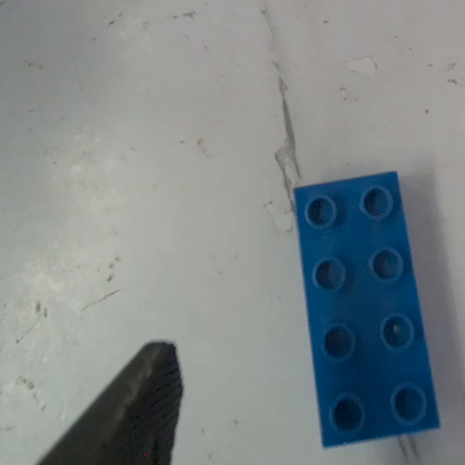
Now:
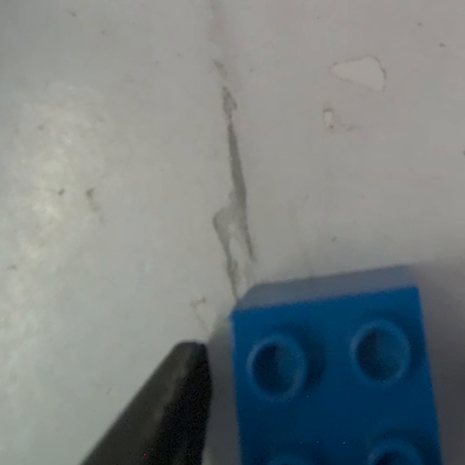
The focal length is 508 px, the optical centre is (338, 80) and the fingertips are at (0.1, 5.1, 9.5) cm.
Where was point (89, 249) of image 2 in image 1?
[200, 175]
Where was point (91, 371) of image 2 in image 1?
[204, 245]
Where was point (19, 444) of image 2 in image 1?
[162, 290]
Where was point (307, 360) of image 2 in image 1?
[337, 207]
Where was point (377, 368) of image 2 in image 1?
[375, 210]
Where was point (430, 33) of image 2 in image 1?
[403, 42]
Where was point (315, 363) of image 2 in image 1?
[341, 209]
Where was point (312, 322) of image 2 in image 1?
[338, 190]
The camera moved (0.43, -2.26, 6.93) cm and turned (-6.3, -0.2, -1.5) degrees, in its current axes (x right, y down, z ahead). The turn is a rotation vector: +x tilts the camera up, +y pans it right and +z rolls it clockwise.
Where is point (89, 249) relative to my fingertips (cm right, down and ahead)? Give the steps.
In image 1: (200, 175)
Lens distortion: small
With the camera's turn undone = (200, 175) rotated by (6.3, 0.2, 1.5) degrees = (202, 115)
Disparity in y = 115 - 249 = -134 px
Pixels from centre = 115 - 80 = 35 px
Depth = (focal length · move down - pixels from centre · move ahead) / disparity = (508 · (-2.26) - 35 · 6.93) / (-134) = (-1148.08 - 242.55) / (-134) = -1390.63 / (-134) = 10.4 cm
Right of the camera ≈ -5.1 cm
Down from the camera ≈ 3.2 cm
Offset = (right, down, depth) - fingertips = (-5.1, 3.2, 10.4) - (0.1, 5.1, 9.5) = (-5.2, -1.9, 0.9) cm
Is that point where the fingertips would close? no
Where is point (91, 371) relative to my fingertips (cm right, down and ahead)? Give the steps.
In image 1: (204, 245)
Lens distortion: small
With the camera's turn undone = (204, 245) rotated by (6.3, 0.2, 1.5) degrees = (206, 182)
Disparity in y = 182 - 371 = -189 px
Pixels from centre = 182 - 80 = 102 px
Depth = (focal length · move down - pixels from centre · move ahead) / disparity = (508 · (-2.26) - 102 · 6.93) / (-189) = (-1148.08 - 706.86) / (-189) = -1854.94 / (-189) = 9.8 cm
Right of the camera ≈ -4.8 cm
Down from the camera ≈ 5.3 cm
Offset = (right, down, depth) - fingertips = (-4.8, 5.3, 9.8) - (0.1, 5.1, 9.5) = (-4.9, 0.2, 0.3) cm
Is that point where the fingertips would close? maybe
